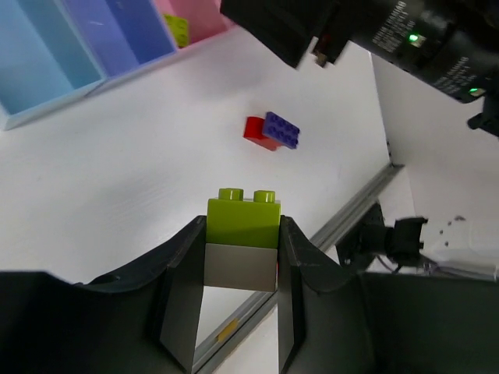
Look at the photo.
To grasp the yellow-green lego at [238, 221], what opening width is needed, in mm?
20 mm
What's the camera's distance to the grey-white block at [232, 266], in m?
0.134 m
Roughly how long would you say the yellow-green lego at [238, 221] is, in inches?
1.2 in
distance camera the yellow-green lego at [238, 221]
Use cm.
13.4 cm
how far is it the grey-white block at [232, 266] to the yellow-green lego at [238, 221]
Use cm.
2.0 cm
